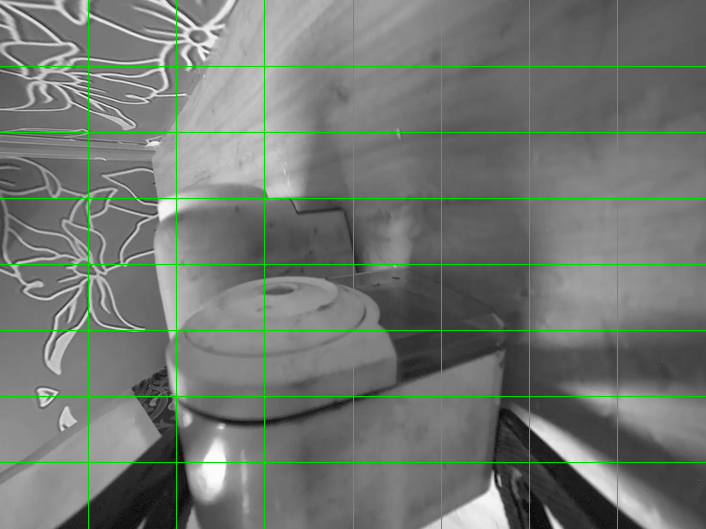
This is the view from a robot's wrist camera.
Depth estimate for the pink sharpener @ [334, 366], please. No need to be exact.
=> 0.06 metres from the camera.
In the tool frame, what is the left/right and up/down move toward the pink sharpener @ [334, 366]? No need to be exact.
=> Translate 0.00 metres left and 0.04 metres up.
